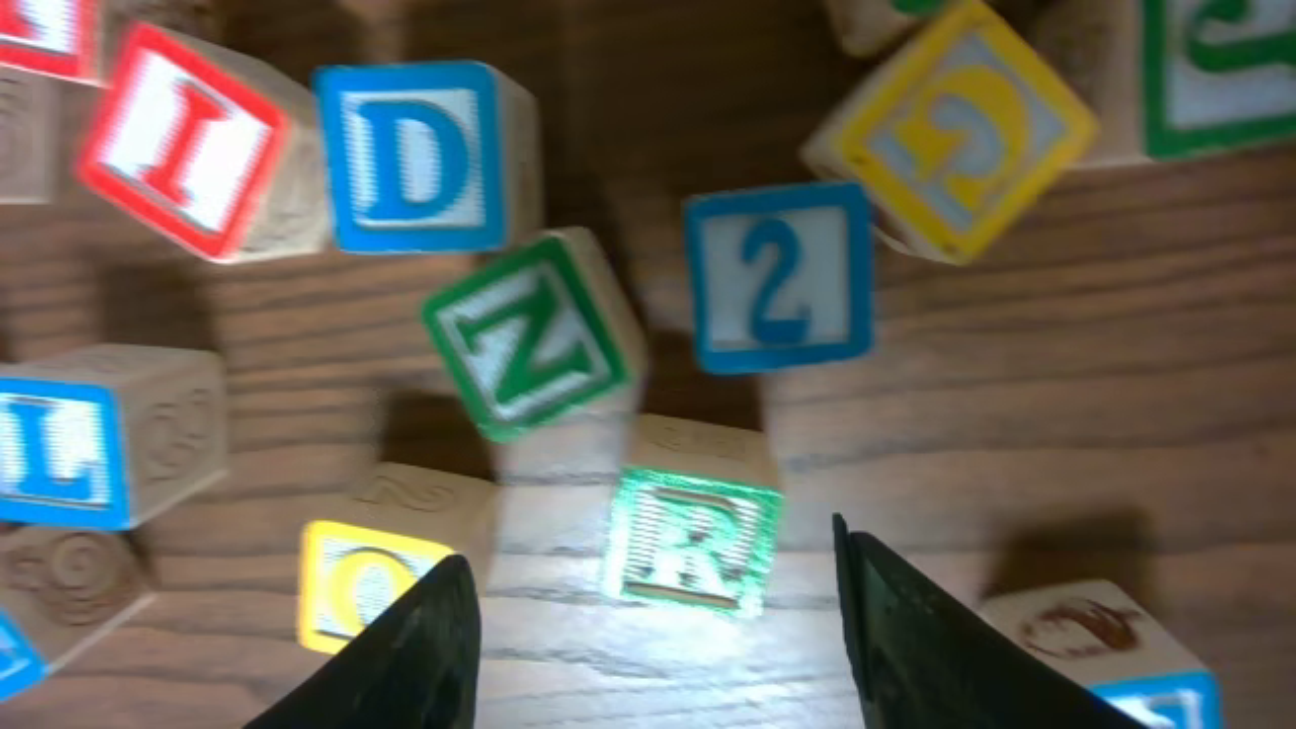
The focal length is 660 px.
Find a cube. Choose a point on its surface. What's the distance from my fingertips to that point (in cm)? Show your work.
Where the fingertips would meet: at (640, 603), depth ≈ 9.5 cm
Cube: at (780, 241), depth ≈ 10.7 cm
Forward = object depth - fingertip depth = 10.7 - 9.5 = 1.2 cm
Right of the fingertips ≈ 2.3 cm
Down from the fingertips ≈ -5.4 cm
Total distance = √(forward² + right² + down²) = √(1.2² + 2.3² + (-5.4)²) = 6.0 cm
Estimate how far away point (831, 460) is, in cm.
14.7
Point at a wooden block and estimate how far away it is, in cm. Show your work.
Pixel: (960, 130)
Edge pixels: (882, 69), (1023, 210)
Apparent span = √((1023 - 882)² + (210 - 69)²) = 199 px
Actual span ≈ 3.2 cm
Depth = focal length × actual span / apparent span = 660 × 3.2 / 199 = 10.6 cm
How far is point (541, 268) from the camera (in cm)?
11.1
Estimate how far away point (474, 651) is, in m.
0.092
